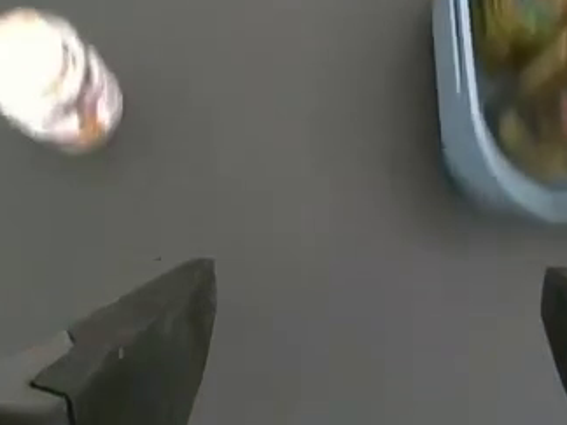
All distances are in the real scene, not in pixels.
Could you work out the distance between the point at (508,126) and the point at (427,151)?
0.040 meters or so.
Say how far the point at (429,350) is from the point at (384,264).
The distance is about 0.043 meters.
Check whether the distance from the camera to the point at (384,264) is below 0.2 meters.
No.
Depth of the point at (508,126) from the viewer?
0.243 meters.
